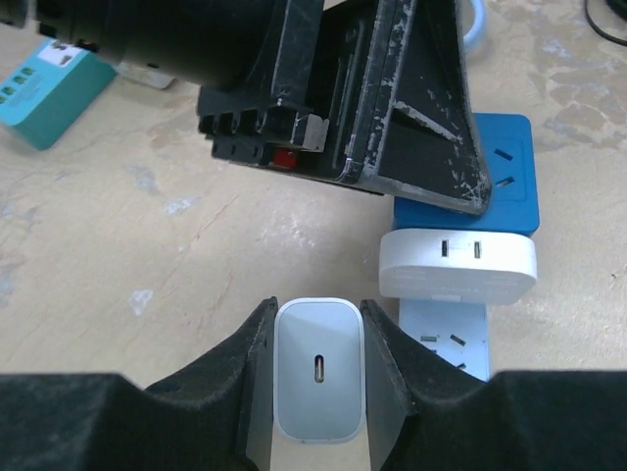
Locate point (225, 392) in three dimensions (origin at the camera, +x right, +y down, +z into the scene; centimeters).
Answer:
(-1.4, 2.6, 7.0)

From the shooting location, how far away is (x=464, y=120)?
0.493ft

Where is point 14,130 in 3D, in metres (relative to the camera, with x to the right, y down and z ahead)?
(-0.227, -0.079, 0.327)

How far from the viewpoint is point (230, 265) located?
27.7cm

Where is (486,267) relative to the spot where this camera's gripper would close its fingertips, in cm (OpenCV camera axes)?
(6.5, -1.6, 1.6)

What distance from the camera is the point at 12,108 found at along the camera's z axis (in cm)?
32.8

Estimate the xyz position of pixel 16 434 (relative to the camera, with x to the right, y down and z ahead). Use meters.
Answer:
(-0.022, 0.015, 0.031)

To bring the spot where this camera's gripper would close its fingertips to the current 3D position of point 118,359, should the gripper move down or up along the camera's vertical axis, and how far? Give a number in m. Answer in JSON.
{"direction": "down", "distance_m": 0.048}

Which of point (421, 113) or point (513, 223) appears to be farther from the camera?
point (513, 223)

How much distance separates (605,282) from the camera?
23.3 cm

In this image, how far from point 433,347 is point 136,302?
0.187 metres

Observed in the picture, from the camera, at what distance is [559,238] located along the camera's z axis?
0.247 meters

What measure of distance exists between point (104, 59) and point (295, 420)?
0.114m

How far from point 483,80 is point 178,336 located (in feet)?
0.894

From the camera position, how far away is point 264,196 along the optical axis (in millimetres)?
294

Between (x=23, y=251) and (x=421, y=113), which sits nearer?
(x=421, y=113)

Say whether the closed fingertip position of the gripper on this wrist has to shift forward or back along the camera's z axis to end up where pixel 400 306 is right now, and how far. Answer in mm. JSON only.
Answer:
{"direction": "forward", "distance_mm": 74}

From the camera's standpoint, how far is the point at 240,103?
12.8 cm

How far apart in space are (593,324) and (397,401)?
201mm

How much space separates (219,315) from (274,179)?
0.100 meters

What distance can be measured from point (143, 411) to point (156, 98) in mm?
353

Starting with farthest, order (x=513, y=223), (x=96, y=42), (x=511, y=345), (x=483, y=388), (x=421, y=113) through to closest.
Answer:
(x=511, y=345) → (x=513, y=223) → (x=421, y=113) → (x=96, y=42) → (x=483, y=388)

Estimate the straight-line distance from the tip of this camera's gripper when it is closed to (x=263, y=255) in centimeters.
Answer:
13.4

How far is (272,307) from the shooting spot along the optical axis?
13.9 centimetres

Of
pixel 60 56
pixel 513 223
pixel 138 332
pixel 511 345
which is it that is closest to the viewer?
pixel 513 223

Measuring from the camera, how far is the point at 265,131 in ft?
0.374

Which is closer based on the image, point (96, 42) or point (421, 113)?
point (96, 42)
